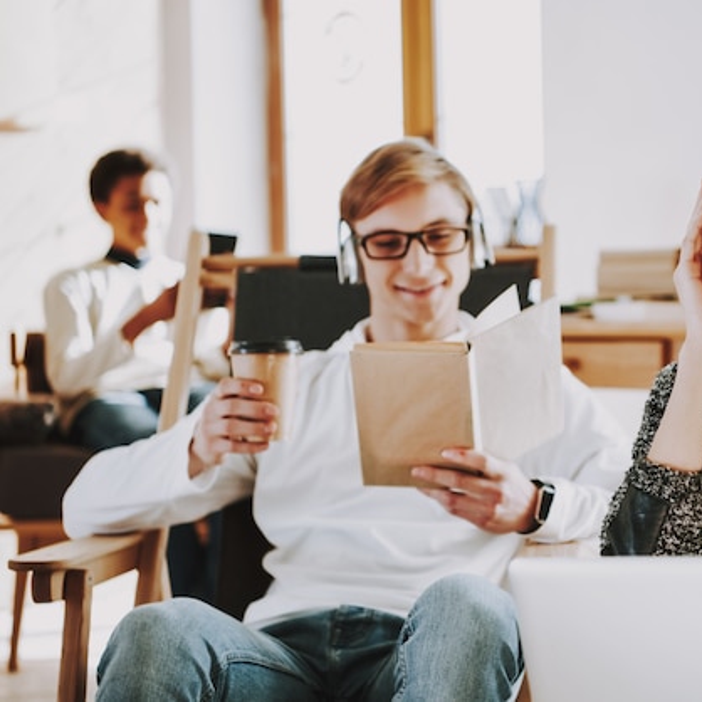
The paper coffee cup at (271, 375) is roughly 0.08 m across.
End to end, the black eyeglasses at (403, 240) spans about 0.13 m.
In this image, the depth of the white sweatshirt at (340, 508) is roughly 2.09 m.
